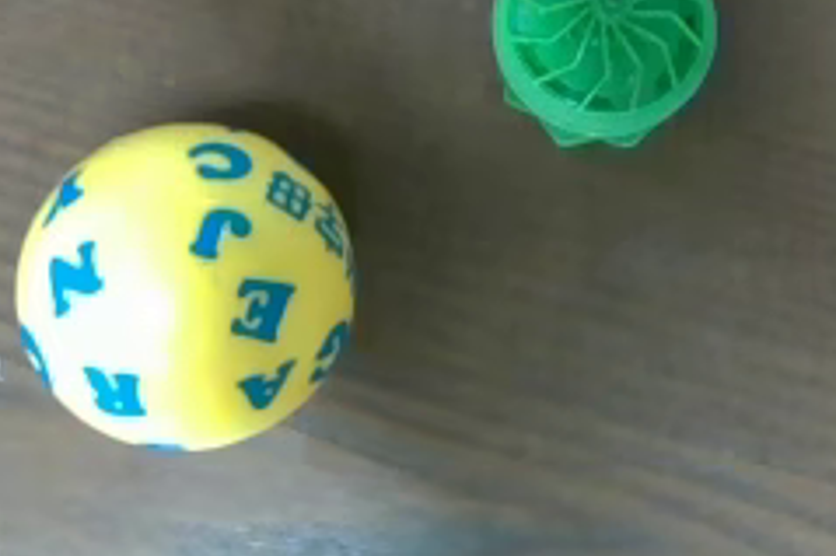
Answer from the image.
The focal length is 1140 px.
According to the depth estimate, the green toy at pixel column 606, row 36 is 256 millimeters from the camera.
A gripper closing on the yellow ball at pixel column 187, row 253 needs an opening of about 61 millimeters.
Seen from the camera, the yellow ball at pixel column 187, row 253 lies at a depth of 204 millimeters.
